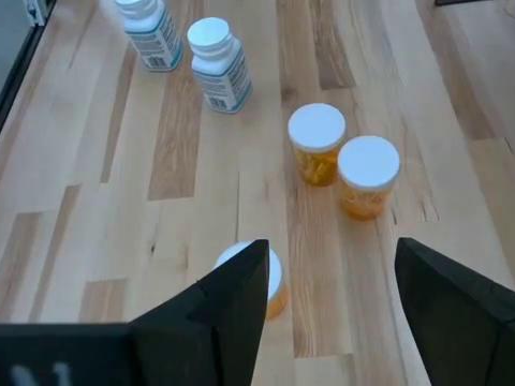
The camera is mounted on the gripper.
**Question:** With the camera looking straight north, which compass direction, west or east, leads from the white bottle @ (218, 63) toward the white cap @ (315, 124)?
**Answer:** East

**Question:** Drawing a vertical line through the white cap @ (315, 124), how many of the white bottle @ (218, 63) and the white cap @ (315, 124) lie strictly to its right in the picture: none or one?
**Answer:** None

